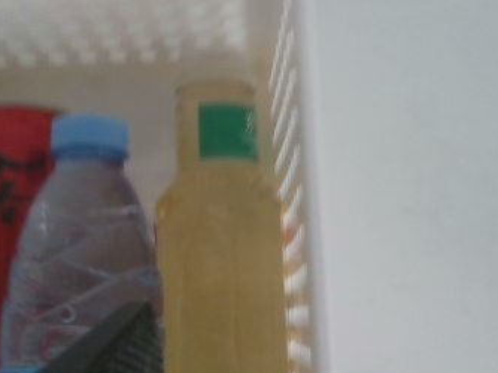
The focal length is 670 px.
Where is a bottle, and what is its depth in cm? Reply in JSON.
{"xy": [82, 267], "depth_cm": 27.5}
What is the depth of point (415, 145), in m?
0.398
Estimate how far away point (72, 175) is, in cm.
28.9
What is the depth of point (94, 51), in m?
0.355
